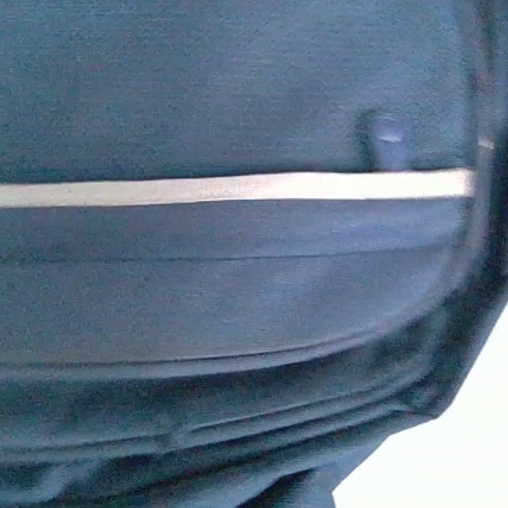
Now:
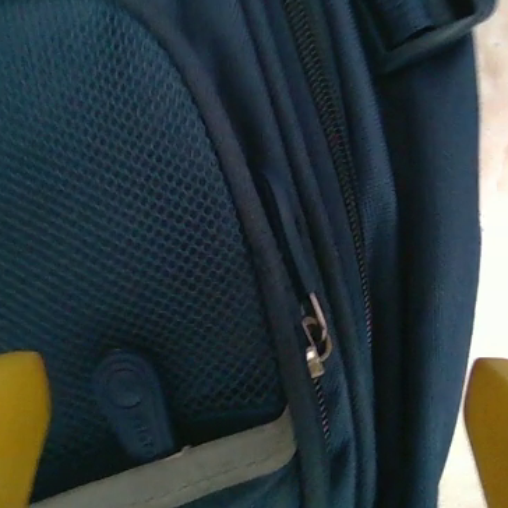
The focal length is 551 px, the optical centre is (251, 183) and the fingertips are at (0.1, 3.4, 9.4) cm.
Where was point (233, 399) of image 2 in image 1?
[444, 155]
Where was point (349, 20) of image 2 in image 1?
out of view
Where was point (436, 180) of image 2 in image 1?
out of view
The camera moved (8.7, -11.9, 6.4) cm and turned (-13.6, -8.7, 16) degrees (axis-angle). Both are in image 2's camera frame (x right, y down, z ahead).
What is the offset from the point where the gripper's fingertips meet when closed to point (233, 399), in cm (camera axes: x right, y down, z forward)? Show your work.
In image 1: (444, 155)
Lens distortion: small
Corrected for the turn = (444, 155) rotated by (13.6, 8.7, -16) degrees = (520, -58)
Shift in y = -58 − 399 = -457 px
Pixels from centre = -58 − 183 = -241 px
Depth = (focal length × move down − pixels from centre × move ahead) ÷ shift = (551 × (-11.9) − (-241) × 6.4) ÷ (-457) = (-6556.9 − (-1542.4)) ÷ (-457) = -5014.5 ÷ (-457) = 11.0 cm
Right of the camera = (x − centre x) × depth ÷ focal length = (233 − 251) × 11.0 ÷ 551 = -0.4 cm
Down from the camera = (y − centre y) × depth ÷ focal length = (399 − 183) × 11.0 ÷ 551 = 4.3 cm
From the fingertips = (right, down, depth) − fingertips = (-0.4, 4.3, 11.0) − (0.1, 3.4, 9.4) = (-0.5, 0.9, 1.6) cm
Between the fingers? maybe
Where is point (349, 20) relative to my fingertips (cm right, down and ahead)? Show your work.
In image 1: out of view, so can't triangulate
Depth ≈ 12.9 cm
Right of the camera = (x − centre x) × depth ÷ focal length = (349 − 251) × 12.9 ÷ 551 = 2.3 cm
Down from the camera = (y − centre y) × depth ÷ focal length = (20 − 183) × 12.9 ÷ 551 = -3.8 cm
From the fingertips = (right, down, depth) − fingertips = (2.3, -3.8, 12.9) − (0.1, 3.4, 9.4) = (2.2, -7.2, 3.5) cm
Between the fingers? no
